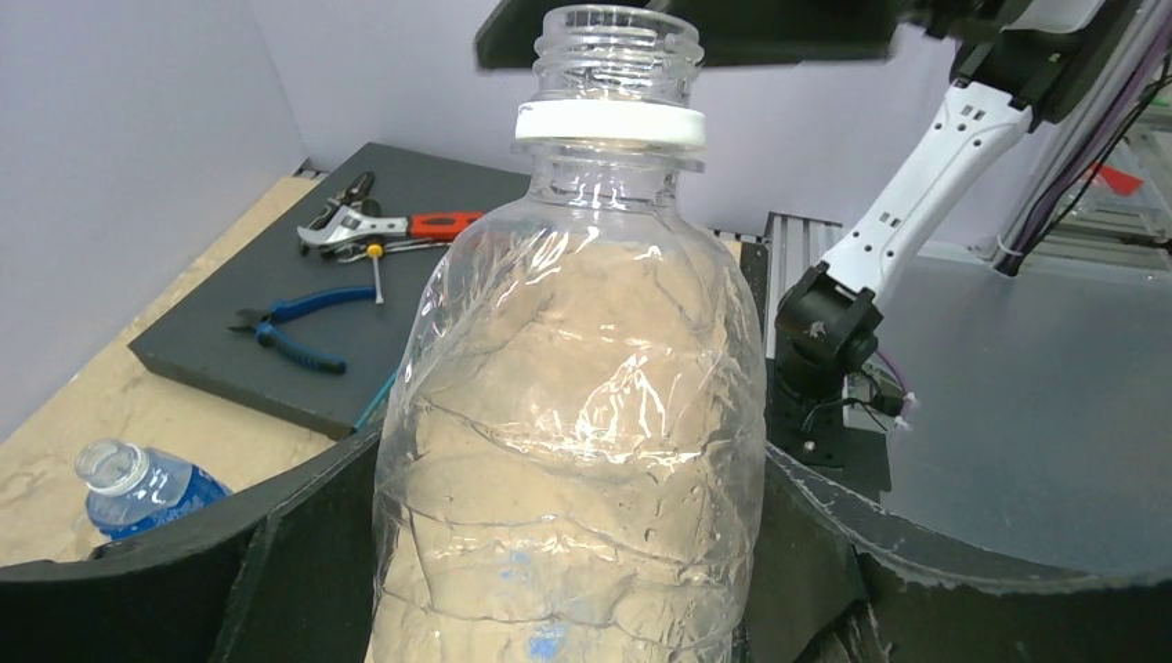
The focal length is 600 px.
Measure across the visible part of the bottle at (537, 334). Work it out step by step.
True size ≈ 6.1 cm
Edge pixels: (412, 332), (760, 338)
Size in pixels = √((760 - 412)² + (338 - 332)²) = 348 px
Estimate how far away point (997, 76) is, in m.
0.460
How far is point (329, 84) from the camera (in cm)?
85.8
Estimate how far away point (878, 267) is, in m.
0.512
